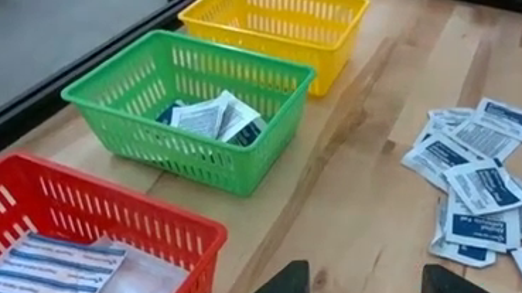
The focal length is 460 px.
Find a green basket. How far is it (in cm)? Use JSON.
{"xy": [173, 65], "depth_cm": 39.7}
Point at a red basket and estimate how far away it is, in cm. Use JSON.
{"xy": [24, 196], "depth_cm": 27.9}
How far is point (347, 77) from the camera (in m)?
0.457
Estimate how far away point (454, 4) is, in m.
0.592
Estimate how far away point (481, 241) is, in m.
0.311
